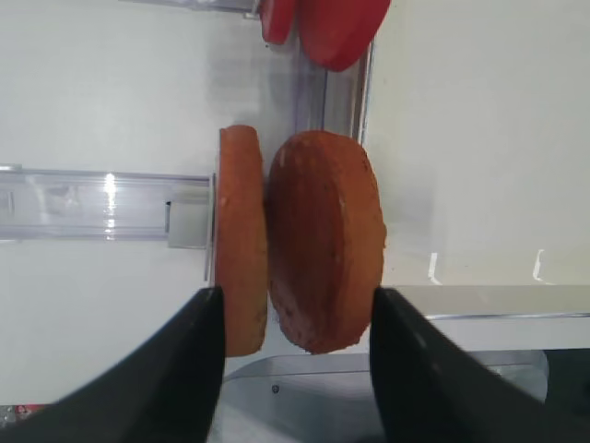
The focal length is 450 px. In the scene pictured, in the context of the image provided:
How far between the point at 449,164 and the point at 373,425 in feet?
1.30

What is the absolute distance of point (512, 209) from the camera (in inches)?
10.64

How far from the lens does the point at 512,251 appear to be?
0.909 feet

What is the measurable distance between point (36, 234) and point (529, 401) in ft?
0.74

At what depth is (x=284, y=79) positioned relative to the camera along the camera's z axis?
0.23 metres

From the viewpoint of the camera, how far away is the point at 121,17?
0.21 metres

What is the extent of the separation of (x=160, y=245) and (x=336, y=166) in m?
0.12

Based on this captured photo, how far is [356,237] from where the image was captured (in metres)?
0.15

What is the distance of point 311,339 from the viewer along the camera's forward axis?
0.18 meters

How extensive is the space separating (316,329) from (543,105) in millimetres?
188

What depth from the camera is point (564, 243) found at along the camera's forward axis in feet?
0.93

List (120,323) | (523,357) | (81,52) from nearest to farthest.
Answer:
1. (81,52)
2. (120,323)
3. (523,357)

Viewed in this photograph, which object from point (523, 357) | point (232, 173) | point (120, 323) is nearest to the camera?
point (232, 173)

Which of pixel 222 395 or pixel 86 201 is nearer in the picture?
pixel 86 201

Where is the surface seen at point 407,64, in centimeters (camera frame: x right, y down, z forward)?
(5.9, -7.3, 24.0)

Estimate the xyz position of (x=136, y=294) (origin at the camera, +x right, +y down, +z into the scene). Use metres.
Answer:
(-0.085, 0.050, 0.241)

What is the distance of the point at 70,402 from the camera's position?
0.220 ft

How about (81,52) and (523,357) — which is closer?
(81,52)

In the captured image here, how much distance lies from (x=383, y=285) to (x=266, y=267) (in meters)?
0.14

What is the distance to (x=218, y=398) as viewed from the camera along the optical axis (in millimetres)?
111

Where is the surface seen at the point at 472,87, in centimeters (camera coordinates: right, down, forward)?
(9.6, -6.2, 24.9)

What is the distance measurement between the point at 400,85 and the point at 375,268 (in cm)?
12.4

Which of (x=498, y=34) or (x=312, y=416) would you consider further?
(x=312, y=416)
